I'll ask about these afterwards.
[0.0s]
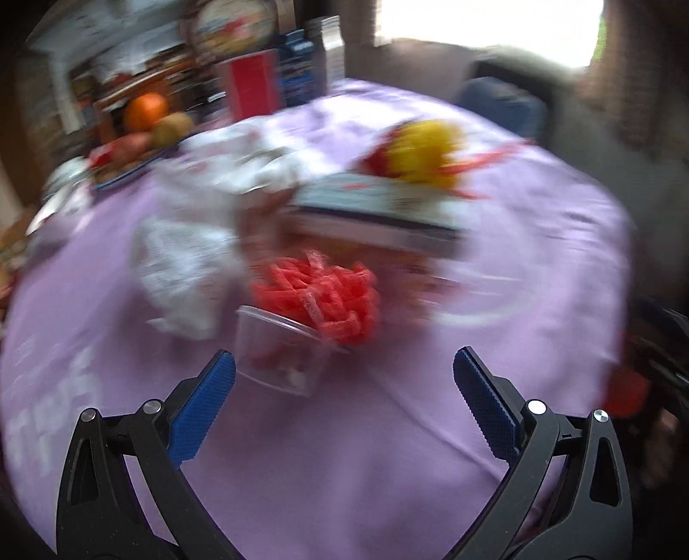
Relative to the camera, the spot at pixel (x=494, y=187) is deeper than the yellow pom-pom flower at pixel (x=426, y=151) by 13.4 centimetres.
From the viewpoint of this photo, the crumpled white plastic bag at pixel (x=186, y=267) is 15.9 centimetres away.
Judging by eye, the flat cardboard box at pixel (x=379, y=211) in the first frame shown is 14.4 centimetres from the camera.
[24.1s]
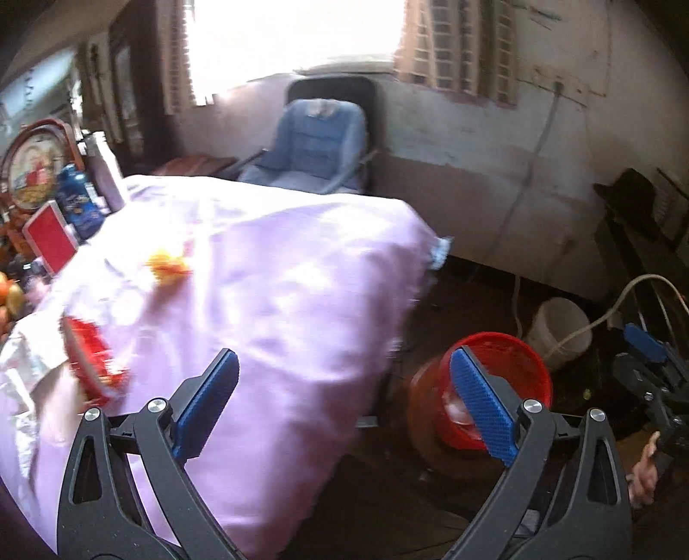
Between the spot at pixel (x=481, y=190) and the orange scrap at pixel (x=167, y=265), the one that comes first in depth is the orange scrap at pixel (x=167, y=265).
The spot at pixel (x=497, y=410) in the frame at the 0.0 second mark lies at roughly 6.8 centimetres from the camera.
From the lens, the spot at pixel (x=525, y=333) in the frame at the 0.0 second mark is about 15.4 centimetres away.
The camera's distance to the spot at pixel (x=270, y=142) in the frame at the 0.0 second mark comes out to 21.9 centimetres.
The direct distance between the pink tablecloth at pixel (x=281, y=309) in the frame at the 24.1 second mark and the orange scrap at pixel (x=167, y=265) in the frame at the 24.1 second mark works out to 15.2 centimetres.
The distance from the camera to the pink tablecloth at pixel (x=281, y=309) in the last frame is 22.5 centimetres.
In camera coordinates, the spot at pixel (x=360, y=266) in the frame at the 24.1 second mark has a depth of 24.6 centimetres.
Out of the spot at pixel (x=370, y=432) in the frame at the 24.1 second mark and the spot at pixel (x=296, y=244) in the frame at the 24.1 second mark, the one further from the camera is the spot at pixel (x=370, y=432) in the frame at the 24.1 second mark.
